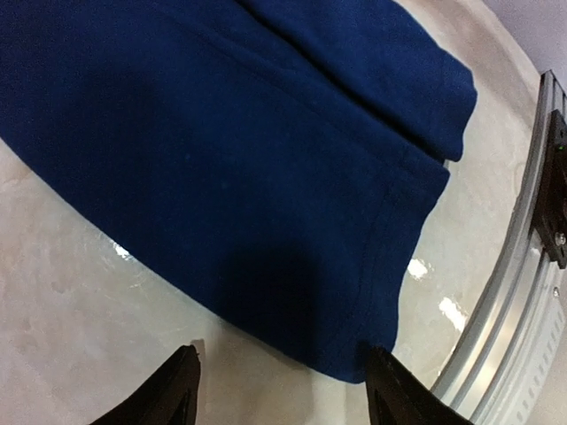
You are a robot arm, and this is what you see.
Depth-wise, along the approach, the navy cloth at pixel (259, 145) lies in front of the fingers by 2.5 inches.
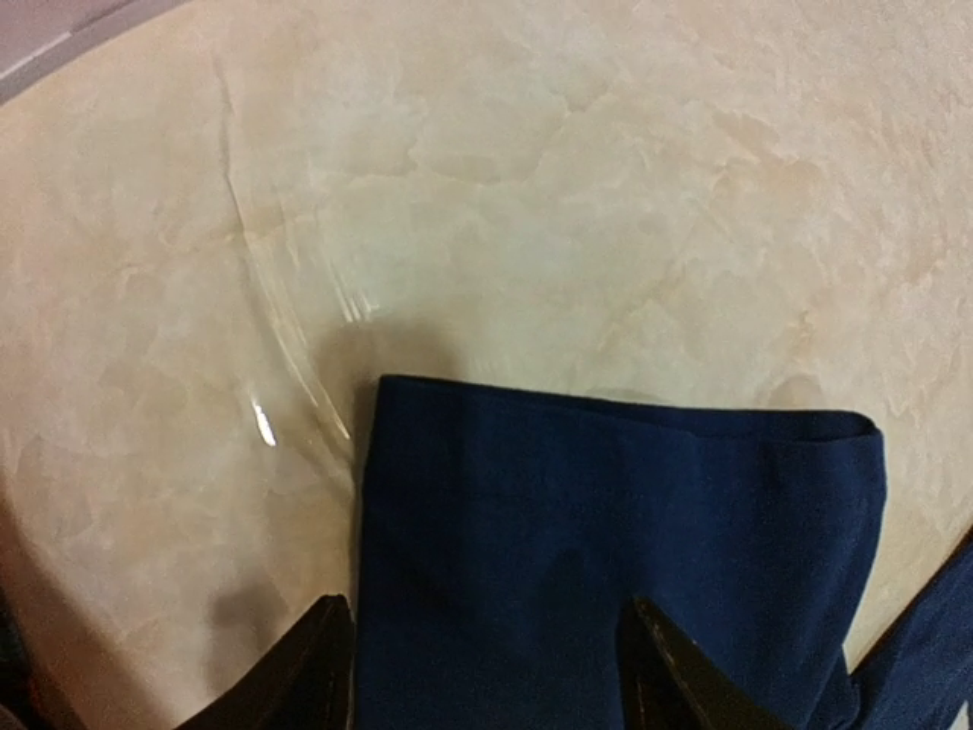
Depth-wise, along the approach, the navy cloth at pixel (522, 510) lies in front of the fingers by 1.5 inches.
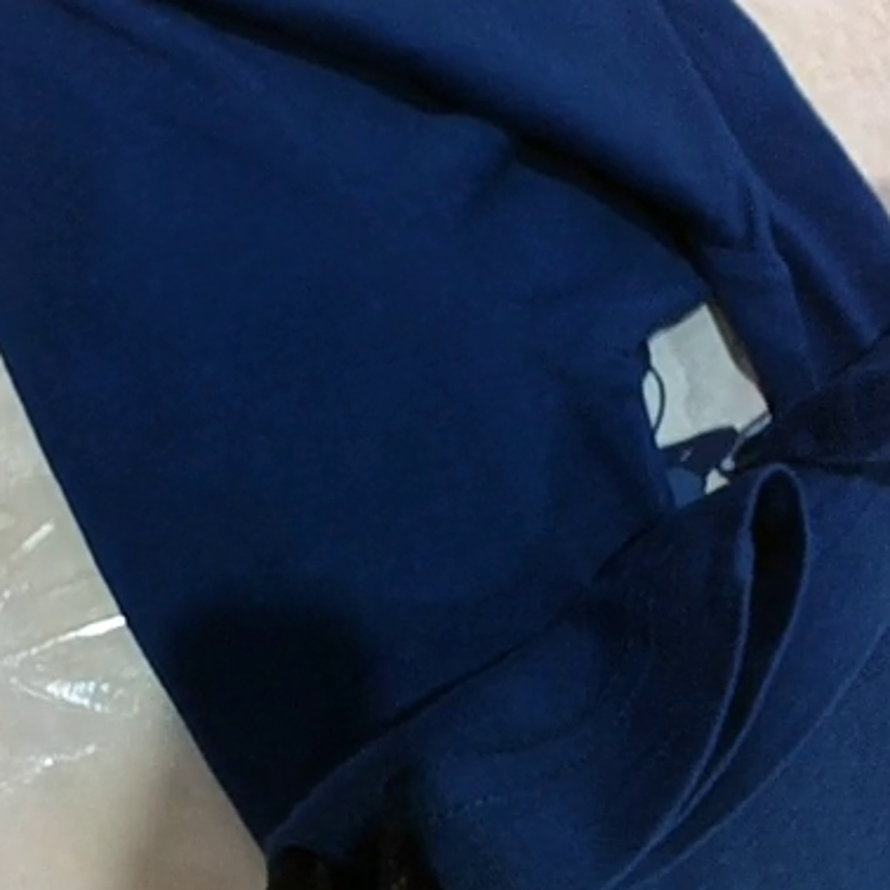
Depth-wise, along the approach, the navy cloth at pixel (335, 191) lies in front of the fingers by 4.3 inches.
